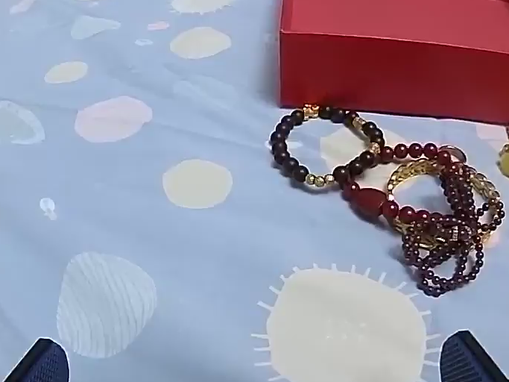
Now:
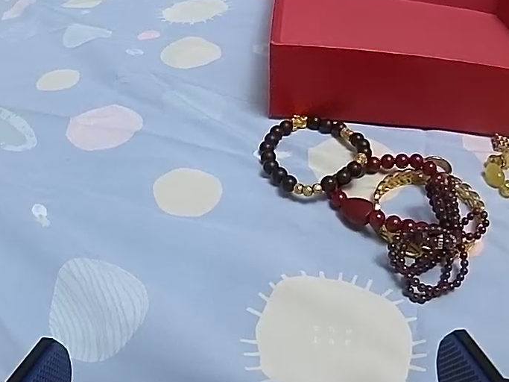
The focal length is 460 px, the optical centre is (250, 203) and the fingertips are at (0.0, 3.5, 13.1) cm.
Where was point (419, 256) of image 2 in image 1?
[433, 248]
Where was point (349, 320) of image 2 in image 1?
[363, 314]
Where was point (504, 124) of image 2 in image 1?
out of view
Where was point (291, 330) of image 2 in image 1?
[303, 324]
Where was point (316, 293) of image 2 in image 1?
[328, 286]
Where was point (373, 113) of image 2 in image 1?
[386, 101]
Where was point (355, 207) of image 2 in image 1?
[368, 197]
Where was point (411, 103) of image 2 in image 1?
[424, 91]
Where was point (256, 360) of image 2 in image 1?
[267, 356]
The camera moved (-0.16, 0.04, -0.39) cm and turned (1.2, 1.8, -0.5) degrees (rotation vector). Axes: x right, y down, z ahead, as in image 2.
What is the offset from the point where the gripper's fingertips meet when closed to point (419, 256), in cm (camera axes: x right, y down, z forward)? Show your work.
Match in image 1: (433, 248)
Lens distortion: too large to triangulate
Estimated depth ~ 19.2 cm
Right of the camera ~ 7.4 cm
Down from the camera ~ 2.3 cm
From the fingertips = (right, down, depth) - fingertips = (7.4, 2.3, 19.2) - (0.0, 3.5, 13.1) = (7.4, -1.2, 6.1) cm
Between the fingers? no
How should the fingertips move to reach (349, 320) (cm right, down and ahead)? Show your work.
Match in image 1: (363, 314)
Lens distortion: small
Without the rotation = (363, 314) rotated by (-1.2, -1.8, 0.5) degrees = (347, 324)
Disparity in y = 324 - 320 = 4 px, too small to triangulate
Estimated depth ~ 17.4 cm
Right of the camera ~ 3.9 cm
Down from the camera ~ 4.6 cm
From the fingertips = (right, down, depth) - fingertips = (3.9, 4.6, 17.4) - (0.0, 3.5, 13.1) = (3.9, 1.1, 4.3) cm
Between the fingers? no
